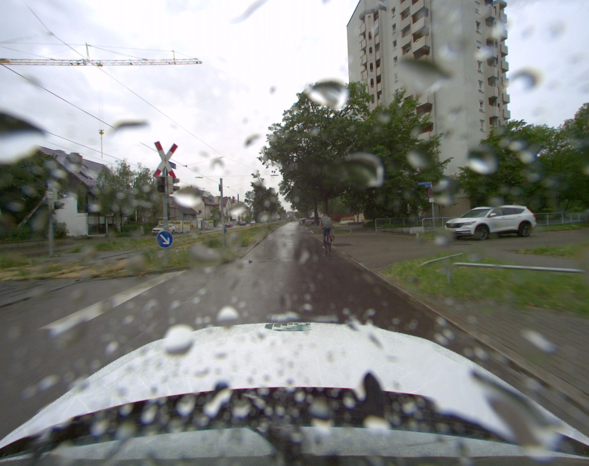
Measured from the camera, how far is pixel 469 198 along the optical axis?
36535 mm

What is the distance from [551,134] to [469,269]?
4100 centimetres

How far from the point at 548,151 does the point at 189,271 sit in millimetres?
43791

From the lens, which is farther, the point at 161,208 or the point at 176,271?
the point at 161,208

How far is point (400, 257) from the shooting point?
32.8 ft

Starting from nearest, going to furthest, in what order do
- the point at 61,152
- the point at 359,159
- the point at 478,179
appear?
the point at 359,159
the point at 478,179
the point at 61,152

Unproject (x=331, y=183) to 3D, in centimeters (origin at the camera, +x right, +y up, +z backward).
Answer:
(323, 433, -2483)

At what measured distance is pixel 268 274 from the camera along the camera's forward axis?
7628 mm

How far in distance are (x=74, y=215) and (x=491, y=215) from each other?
42.0 meters

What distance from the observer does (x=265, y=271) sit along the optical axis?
27.2 feet

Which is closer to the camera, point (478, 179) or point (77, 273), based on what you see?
point (77, 273)

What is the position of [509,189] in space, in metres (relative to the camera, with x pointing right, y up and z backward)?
(26.56, 5.40, -35.49)

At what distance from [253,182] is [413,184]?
18896 mm

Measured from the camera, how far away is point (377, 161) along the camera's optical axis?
24.9m

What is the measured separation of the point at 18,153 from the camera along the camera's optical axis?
69.0 ft

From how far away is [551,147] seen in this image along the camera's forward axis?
34.0m

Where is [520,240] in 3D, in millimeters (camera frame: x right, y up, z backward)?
(10664, -338, -13768)

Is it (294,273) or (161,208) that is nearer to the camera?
(294,273)

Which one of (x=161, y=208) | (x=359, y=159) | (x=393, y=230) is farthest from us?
(x=161, y=208)

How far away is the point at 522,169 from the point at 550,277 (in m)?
34.9

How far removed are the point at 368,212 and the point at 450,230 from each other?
54.8 feet

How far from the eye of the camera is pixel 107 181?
31910mm

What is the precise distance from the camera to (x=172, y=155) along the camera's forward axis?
942 centimetres
